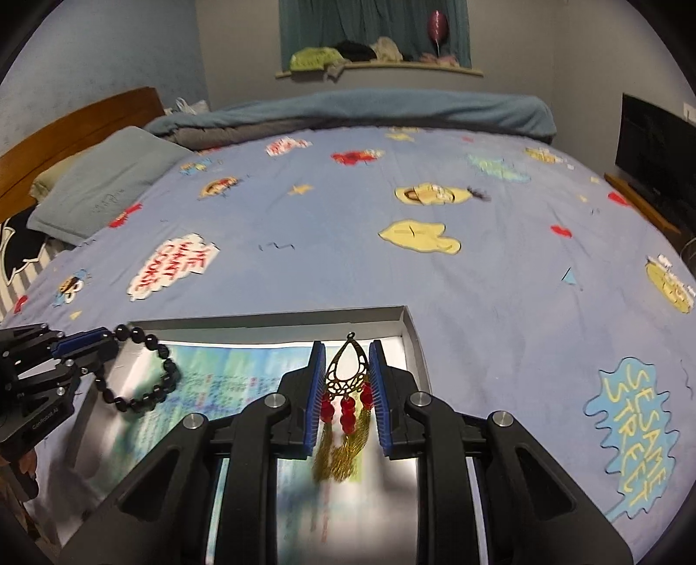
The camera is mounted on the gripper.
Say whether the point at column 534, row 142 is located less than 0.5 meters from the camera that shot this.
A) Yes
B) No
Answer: B
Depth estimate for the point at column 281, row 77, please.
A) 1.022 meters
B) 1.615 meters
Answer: B
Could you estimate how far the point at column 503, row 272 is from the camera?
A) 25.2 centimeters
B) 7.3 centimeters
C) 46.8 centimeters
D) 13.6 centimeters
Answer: A
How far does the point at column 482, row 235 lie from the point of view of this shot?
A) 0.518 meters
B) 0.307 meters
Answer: B
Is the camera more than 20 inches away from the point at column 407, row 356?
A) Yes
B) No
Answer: B
